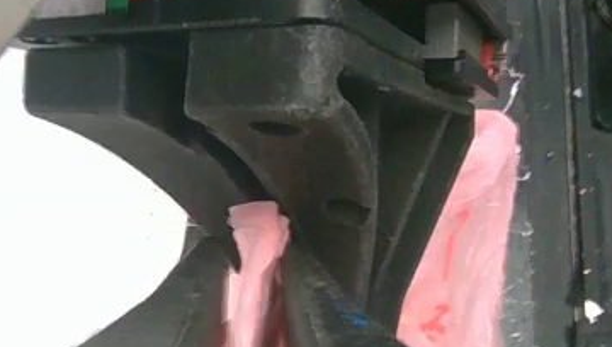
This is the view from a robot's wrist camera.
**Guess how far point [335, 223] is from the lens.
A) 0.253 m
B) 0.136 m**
B

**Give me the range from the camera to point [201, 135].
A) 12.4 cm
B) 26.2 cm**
A

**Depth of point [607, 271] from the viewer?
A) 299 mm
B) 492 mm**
B

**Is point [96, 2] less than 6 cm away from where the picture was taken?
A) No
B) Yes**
A

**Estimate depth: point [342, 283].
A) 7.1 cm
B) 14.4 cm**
B

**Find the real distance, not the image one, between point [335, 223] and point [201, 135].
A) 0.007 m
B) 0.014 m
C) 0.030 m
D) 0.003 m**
C

